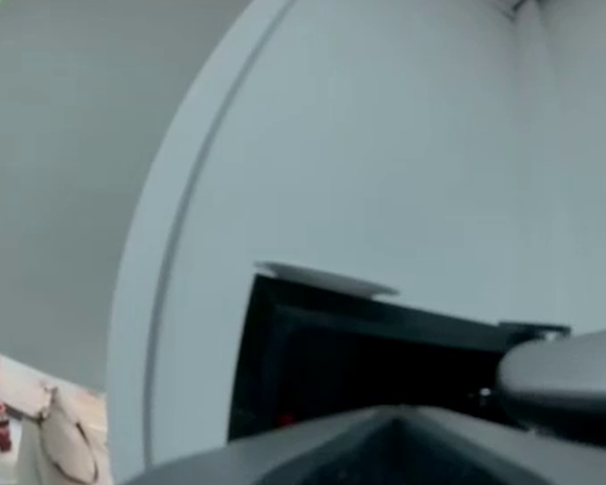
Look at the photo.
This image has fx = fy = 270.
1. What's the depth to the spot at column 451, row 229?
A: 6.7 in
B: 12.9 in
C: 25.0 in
C
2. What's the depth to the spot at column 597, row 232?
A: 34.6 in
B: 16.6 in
B
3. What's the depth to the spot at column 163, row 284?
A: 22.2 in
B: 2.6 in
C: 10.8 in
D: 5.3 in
A
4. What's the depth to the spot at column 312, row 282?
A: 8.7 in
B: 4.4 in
A
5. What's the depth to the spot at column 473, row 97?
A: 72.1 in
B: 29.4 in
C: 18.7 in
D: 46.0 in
B
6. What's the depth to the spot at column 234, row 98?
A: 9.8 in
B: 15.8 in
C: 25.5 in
C
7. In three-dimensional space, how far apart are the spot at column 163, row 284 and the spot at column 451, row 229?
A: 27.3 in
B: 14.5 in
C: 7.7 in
A
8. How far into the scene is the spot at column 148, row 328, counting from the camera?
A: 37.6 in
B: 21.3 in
B
